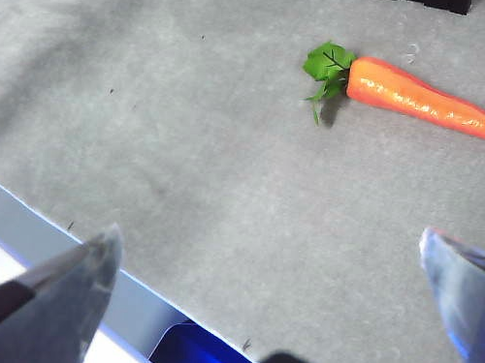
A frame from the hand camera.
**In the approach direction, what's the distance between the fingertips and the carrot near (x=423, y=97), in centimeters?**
around 24.1cm

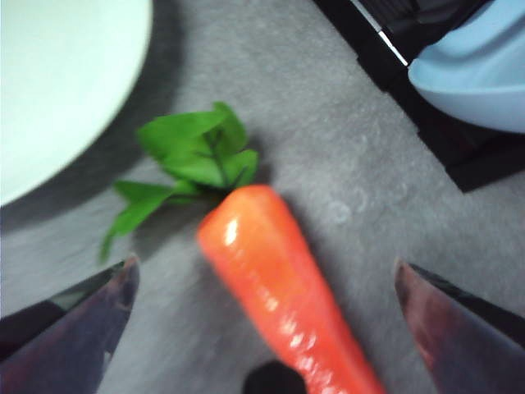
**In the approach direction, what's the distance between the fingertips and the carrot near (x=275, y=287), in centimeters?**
around 0.6cm

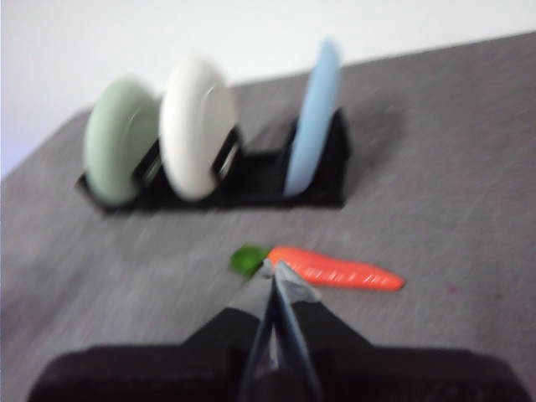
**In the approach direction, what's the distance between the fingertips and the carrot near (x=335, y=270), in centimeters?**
around 21.7cm

